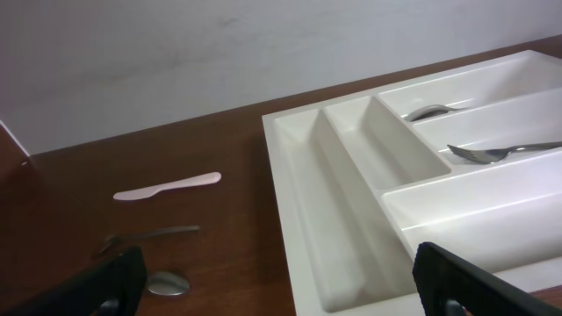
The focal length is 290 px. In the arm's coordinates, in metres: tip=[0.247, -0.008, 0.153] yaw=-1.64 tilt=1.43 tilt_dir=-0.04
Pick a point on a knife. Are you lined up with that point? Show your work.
Knife: pixel (167, 187)
Where the gripper would land if lowered vertically: below the picture
Gap right in the picture ≈ -0.204 m
Gap up in the picture ≈ 0.265 m
Picture right, in the arm's axes = (cos(yaw), sin(yaw)) = (cos(-1.64), sin(-1.64)) = (-0.069, -0.998)
Picture up, in the arm's axes = (-sin(yaw), cos(yaw)) = (0.998, -0.069)
Move = gap right × picture right + gap up × picture up = -0.204 × (-0.069, -0.998) + 0.265 × (0.998, -0.069) = (0.279, 0.185) m
Goal = tip + move = (0.247, -0.008) + (0.279, 0.185) = (0.526, 0.177) m
Length of the move = √(0.279² + 0.185²) = 0.335 m
Lined up (within 0.02 m)? 0.335 ≥ 0.02, so no
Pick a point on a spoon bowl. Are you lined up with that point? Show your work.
Spoon bowl: pixel (167, 282)
Where the gripper would land if lowered vertically: below the picture
Gap right in the picture ≈ -0.146 m
Gap up in the picture ≈ 0.103 m
Picture right, in the arm's axes = (cos(yaw), sin(yaw)) = (cos(-1.64), sin(-1.64)) = (-0.069, -0.998)
Picture up, in the arm's axes = (-sin(yaw), cos(yaw)) = (0.998, -0.069)
Move = gap right × picture right + gap up × picture up = -0.146 × (-0.069, -0.998) + 0.103 × (0.998, -0.069) = (0.113, 0.139) m
Goal = tip + move = (0.247, -0.008) + (0.113, 0.139) = (0.360, 0.131) m
Length of the move = √(0.113² + 0.139²) = 0.179 m
Lined up (within 0.02 m)? 0.179 ≥ 0.02, so no
